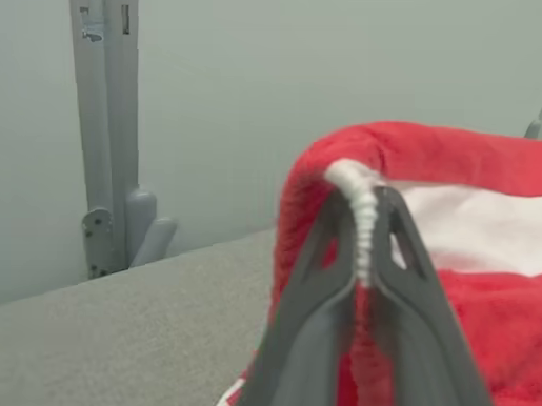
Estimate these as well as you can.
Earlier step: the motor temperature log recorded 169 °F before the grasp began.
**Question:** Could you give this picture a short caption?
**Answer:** Gripper holding a striped cloth

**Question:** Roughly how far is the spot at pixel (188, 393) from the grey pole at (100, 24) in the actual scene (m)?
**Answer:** 0.423

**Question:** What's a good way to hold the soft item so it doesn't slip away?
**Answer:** Pinch a thick fold firmly

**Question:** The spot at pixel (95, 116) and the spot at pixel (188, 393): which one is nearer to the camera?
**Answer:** spot at pixel (188, 393)

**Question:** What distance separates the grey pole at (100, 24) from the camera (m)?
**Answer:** 0.588

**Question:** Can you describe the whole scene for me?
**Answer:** A dark grey gripper is pinching a fold of red and white fabric above a plain grey surface. Behind it is a pale wall or panel with a grey metal upright on the left.

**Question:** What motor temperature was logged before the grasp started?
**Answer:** The log recorded a motor temperature of 169 °F.

